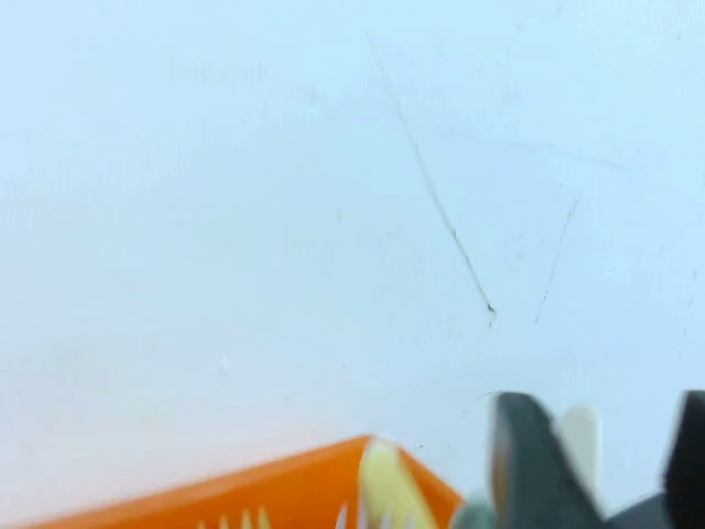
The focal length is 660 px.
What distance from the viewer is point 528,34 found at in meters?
0.34

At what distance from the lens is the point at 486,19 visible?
1.071 feet

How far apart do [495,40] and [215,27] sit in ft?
0.48

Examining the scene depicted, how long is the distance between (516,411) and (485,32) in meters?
0.27

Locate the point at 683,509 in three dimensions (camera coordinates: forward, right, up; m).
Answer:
(0.110, 0.055, -0.039)

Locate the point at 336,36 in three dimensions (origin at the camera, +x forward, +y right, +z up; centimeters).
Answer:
(28.4, -0.5, 10.1)

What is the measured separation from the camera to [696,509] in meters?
0.11

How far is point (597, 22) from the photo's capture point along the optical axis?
367mm

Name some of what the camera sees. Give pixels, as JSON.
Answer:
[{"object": "cream utensil", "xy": [582, 439]}]

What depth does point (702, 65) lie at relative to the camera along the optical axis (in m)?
0.42

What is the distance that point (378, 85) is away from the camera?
0.30 meters

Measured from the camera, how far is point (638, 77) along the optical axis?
38.7cm

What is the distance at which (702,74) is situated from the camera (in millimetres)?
417

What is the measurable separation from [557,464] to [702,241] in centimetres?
40.0
